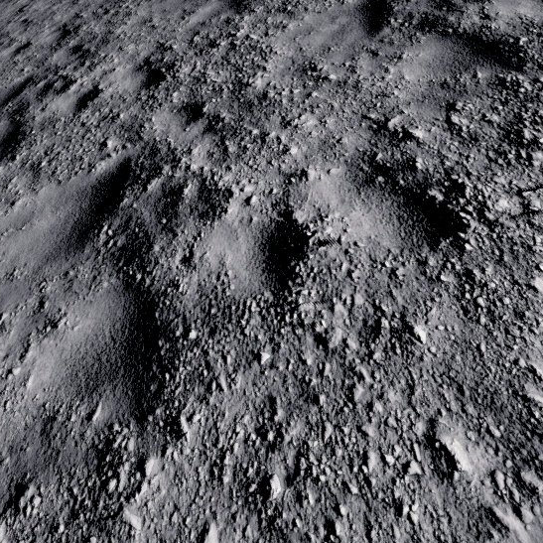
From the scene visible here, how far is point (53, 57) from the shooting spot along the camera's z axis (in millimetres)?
5660

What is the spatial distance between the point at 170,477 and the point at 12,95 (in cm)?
647

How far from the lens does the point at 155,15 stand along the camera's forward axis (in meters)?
5.69

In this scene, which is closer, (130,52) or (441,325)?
(441,325)

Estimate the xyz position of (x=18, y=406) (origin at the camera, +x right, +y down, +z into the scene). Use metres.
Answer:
(-1.65, 0.87, 2.07)

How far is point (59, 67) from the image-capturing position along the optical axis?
5298mm

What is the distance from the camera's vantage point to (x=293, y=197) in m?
2.56

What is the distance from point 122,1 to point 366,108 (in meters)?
7.23

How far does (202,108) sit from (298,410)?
333cm

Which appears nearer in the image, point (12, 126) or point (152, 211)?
point (152, 211)

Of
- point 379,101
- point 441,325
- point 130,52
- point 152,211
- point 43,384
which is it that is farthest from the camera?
point 130,52

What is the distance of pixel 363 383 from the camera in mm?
1752

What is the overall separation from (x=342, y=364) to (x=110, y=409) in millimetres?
1409

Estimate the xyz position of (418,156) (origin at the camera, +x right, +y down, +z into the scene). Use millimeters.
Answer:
(1174, -929, 2525)

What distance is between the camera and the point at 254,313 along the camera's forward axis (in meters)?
2.09

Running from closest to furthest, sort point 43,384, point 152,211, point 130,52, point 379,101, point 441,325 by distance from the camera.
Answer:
point 441,325 → point 43,384 → point 152,211 → point 379,101 → point 130,52

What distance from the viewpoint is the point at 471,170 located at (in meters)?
2.35

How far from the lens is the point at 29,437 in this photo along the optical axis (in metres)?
1.96

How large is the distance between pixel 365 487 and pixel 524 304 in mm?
1289

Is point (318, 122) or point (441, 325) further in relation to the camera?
point (318, 122)

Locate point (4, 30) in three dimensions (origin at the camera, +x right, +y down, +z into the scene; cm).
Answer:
(-685, -619, 760)

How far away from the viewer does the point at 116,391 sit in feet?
6.54

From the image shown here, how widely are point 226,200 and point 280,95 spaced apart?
5.12ft
